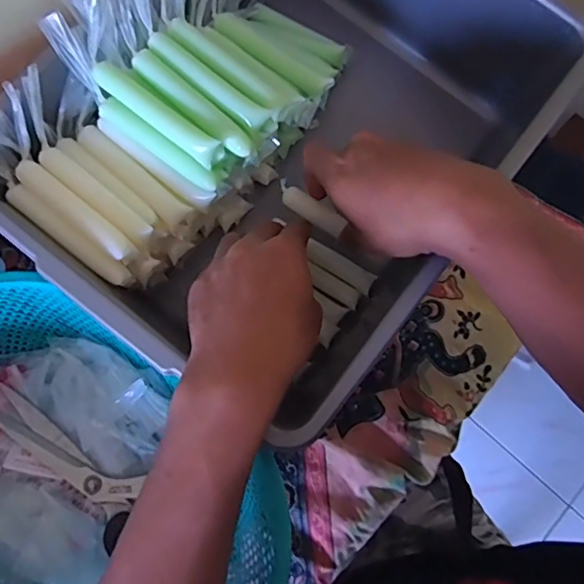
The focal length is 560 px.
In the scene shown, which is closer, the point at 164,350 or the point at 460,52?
the point at 164,350

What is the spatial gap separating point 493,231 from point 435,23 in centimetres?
26.9

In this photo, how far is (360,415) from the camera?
459mm

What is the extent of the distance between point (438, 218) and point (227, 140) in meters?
0.158

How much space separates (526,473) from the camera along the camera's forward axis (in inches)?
43.56

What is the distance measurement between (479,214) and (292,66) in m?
0.216

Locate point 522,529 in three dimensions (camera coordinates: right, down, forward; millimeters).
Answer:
(456, 470, 1117)

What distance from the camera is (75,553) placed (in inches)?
16.27

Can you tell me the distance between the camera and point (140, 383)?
41.2 centimetres

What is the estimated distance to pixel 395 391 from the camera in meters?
0.470

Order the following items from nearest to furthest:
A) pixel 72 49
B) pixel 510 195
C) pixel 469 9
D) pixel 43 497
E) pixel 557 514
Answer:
pixel 510 195 < pixel 72 49 < pixel 43 497 < pixel 469 9 < pixel 557 514

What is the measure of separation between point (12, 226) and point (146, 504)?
0.660ft

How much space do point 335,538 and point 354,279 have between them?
0.209 m

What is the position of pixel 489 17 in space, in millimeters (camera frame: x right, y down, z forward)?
(161, -224, 458)

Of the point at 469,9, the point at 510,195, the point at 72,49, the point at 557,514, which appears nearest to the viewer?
the point at 510,195

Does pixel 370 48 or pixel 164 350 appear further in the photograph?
pixel 370 48

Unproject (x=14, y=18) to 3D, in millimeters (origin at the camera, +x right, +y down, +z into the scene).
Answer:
(-200, -197, 399)

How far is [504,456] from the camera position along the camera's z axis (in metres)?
1.114

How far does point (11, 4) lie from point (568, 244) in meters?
0.407

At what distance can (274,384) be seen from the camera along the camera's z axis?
0.311 meters

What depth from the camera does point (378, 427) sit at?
45.9 centimetres

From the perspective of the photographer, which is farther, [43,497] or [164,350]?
[43,497]

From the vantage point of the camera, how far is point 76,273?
0.356 metres
